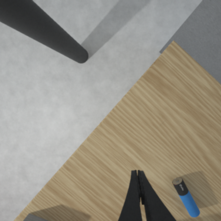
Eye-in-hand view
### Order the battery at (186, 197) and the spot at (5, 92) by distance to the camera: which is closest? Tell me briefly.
Pretty sure it's the battery at (186, 197).

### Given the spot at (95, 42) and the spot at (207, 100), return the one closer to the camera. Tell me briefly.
Should be the spot at (207, 100).

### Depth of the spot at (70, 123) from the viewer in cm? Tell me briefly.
Maybe 104.2 centimetres.

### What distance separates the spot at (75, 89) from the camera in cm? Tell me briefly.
I'd say 100.9 centimetres.

